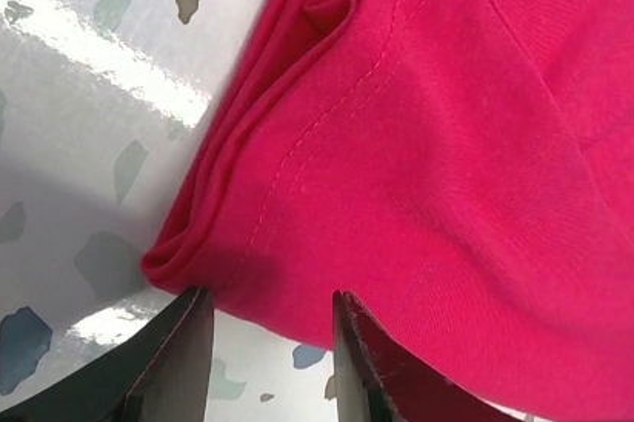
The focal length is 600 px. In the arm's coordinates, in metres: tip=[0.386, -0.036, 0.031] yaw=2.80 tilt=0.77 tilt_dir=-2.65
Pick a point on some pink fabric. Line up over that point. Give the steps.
Pink fabric: pixel (500, 123)
Where the gripper would land: (240, 278)
Error right in the image ≈ 0.088 m
Error up in the image ≈ 0.036 m
Image right, in the arm's axes = (cos(yaw), sin(yaw)) = (cos(2.80), sin(2.80)) = (-0.942, 0.335)
Image up, in the arm's axes = (-sin(yaw), cos(yaw)) = (-0.335, -0.942)
Move = error right × image right + error up × image up = 0.088 × (-0.942, 0.335) + 0.036 × (-0.335, -0.942) = (-0.095, -0.004) m
Goal = tip + move = (0.386, -0.036) + (-0.095, -0.004) = (0.291, -0.040) m
Length of the move = √((-0.095)² + (-0.004)²) = 0.095 m
Lined up before the move (within 0.02 m)? 0.095 ≥ 0.02, so no
